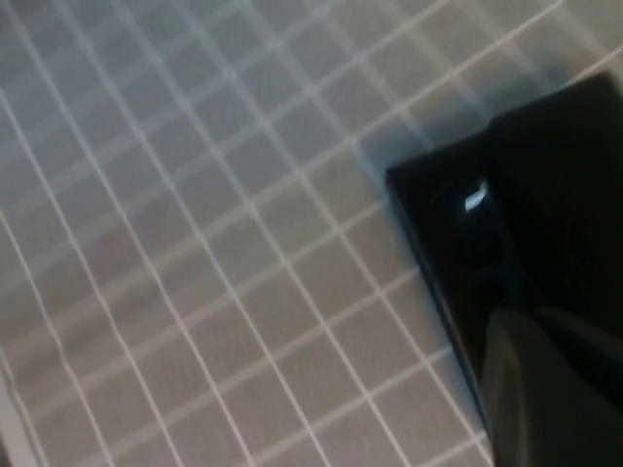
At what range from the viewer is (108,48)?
460 millimetres

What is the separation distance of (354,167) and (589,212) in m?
0.141

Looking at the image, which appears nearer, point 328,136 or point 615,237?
point 615,237

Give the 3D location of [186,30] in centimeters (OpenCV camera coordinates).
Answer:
(-8.9, -15.9, 44.8)

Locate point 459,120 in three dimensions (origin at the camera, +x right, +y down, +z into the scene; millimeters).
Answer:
(100, -76, 374)

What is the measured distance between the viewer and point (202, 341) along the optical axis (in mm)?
376

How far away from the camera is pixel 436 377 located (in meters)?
0.337

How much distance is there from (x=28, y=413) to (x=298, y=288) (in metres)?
0.199

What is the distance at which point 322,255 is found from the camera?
37.1 centimetres

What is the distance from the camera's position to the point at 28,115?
45.5cm

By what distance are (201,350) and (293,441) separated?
0.081 meters

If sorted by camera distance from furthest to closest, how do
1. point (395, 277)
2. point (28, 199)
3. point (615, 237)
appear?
point (28, 199)
point (395, 277)
point (615, 237)

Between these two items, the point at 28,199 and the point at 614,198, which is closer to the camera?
the point at 614,198

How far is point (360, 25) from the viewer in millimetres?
414

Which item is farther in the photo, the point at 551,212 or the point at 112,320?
the point at 112,320

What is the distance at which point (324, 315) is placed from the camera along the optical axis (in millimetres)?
361

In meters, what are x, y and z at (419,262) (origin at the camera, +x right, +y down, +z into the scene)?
(0.070, 0.013, 0.351)

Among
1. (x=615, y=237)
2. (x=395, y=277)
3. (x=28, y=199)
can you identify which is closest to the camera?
(x=615, y=237)

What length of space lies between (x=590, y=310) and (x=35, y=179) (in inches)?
14.92

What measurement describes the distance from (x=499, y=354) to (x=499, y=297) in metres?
0.223

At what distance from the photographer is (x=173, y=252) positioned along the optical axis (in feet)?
1.300

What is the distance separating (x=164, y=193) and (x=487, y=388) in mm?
328

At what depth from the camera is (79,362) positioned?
1.287 ft
